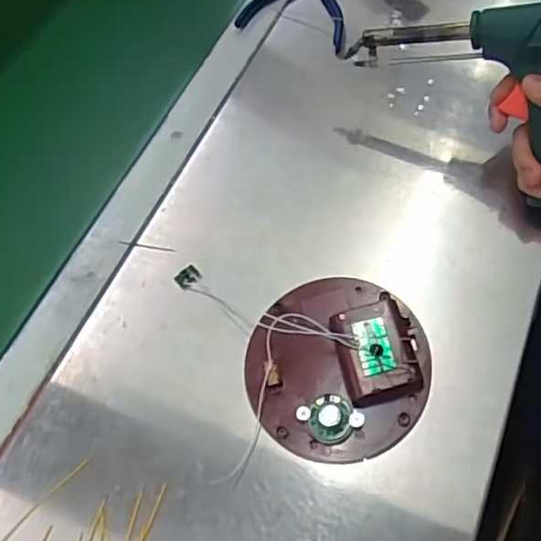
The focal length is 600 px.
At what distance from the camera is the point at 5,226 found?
940 mm

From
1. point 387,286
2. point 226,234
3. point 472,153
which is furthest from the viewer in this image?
point 472,153

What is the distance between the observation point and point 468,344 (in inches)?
15.70

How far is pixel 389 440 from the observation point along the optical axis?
38.3 cm

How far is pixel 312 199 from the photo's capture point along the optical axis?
1.578 ft

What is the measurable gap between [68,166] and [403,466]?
696 mm

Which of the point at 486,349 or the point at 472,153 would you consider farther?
the point at 472,153

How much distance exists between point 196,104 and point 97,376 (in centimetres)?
25.3

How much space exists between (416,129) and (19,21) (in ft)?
1.61

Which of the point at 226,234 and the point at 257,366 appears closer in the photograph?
the point at 257,366

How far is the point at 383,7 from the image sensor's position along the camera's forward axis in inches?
23.19

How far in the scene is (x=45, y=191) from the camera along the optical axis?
3.018 feet

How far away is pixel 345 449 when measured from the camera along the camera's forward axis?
1.263 ft

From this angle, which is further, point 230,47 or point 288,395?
point 230,47

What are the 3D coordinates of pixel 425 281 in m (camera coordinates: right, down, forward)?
(0.112, 0.008, 0.425)

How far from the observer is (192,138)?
1.725 feet

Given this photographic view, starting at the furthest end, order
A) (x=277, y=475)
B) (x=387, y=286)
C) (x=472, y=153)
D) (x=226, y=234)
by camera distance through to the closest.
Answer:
1. (x=472, y=153)
2. (x=226, y=234)
3. (x=387, y=286)
4. (x=277, y=475)

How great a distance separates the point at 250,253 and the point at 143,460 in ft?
0.52

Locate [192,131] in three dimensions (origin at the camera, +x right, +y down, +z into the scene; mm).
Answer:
(-67, -123, 532)

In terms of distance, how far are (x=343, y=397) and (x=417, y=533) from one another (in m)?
0.09

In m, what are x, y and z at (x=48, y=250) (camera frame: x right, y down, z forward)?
(-0.336, -0.033, 0.978)

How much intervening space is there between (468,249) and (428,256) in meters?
0.03

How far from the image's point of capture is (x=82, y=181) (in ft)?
3.01
